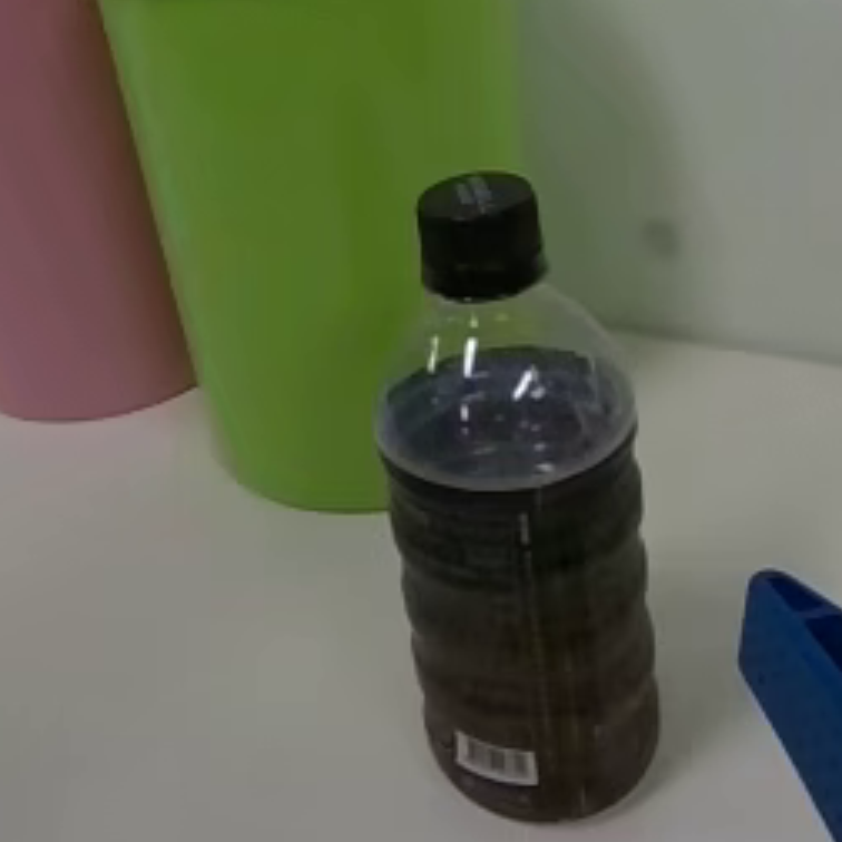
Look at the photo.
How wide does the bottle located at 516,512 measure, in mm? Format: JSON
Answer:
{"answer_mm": 65}
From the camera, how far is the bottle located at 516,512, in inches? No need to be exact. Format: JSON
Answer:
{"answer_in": 13}
